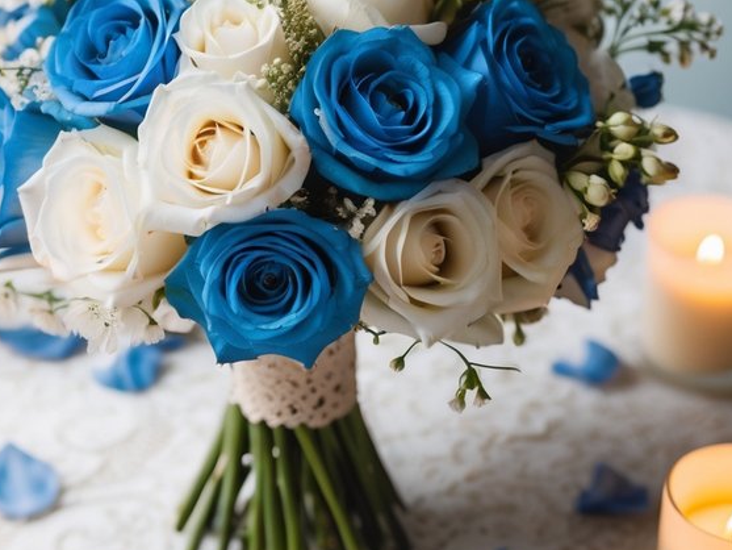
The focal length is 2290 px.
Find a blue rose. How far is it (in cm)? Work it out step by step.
Pixel: (272, 286)
Edges: (166, 294), (369, 279)
Size in pixels = sqrt((369 - 166)^2 + (294 - 279)^2) = 204 px
Physical size: about 6.2 cm
Distance = focal length * physical size / size in pixels = 2290 * 6.2 / 204 = 69.6 cm
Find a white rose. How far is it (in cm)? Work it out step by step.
Pixel: (435, 266)
Edges: (435, 183), (436, 341)
Size in pixels = sqrt((436 - 435)^2 + (341 - 183)^2) = 158 px
Physical size: about 4.9 cm
Distance = focal length * physical size / size in pixels = 2290 * 4.9 / 158 = 71.0 cm
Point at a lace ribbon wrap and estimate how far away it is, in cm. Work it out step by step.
Pixel: (297, 387)
Edges: (230, 398), (354, 378)
Size in pixels = sqrt((354 - 230)^2 + (398 - 378)^2) = 126 px
Physical size: about 4.4 cm
Distance = focal length * physical size / size in pixels = 2290 * 4.4 / 126 = 80.0 cm
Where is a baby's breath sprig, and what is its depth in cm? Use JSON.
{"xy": [291, 21], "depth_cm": 72.4}
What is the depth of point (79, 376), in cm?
92.9
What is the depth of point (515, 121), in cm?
72.3
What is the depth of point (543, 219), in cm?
72.5
